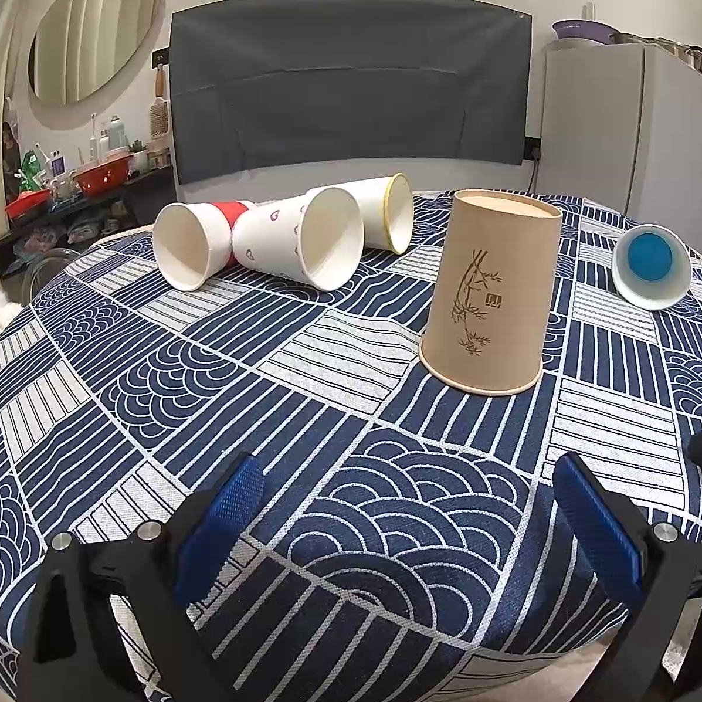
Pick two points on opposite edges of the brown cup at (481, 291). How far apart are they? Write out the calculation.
Physical size ≈ 5.4 cm
Edge pixels: (435, 284), (550, 302)
Size in the image = √((550 - 435)² + (302 - 284)²) = 116 px
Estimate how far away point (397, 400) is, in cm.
16.8
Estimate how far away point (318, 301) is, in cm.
24.2
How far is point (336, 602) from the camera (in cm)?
9.1
